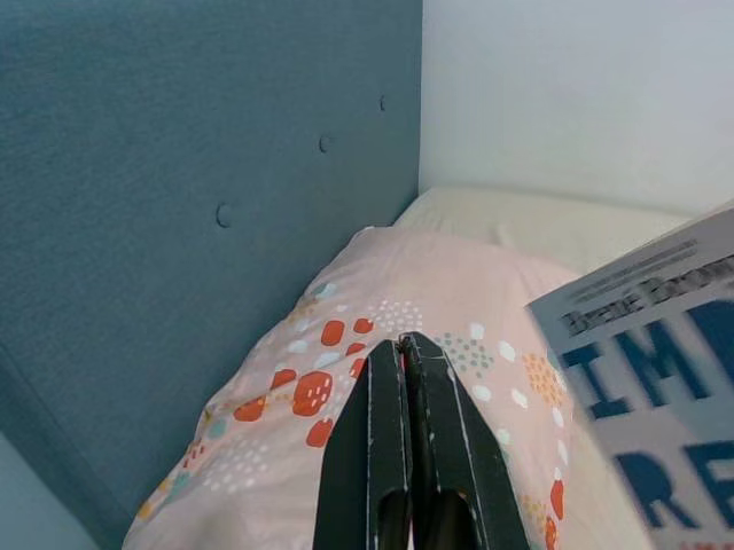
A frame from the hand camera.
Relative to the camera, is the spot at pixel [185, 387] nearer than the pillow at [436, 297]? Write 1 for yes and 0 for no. 1
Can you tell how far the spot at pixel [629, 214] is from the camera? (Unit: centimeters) around 91.5 centimeters
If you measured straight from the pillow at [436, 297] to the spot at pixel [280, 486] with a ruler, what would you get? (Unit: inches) around 10.7 inches
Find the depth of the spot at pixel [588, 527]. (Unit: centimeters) around 45.9 centimeters
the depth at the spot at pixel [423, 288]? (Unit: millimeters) around 561 millimeters
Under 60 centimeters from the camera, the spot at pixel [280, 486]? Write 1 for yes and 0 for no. 1
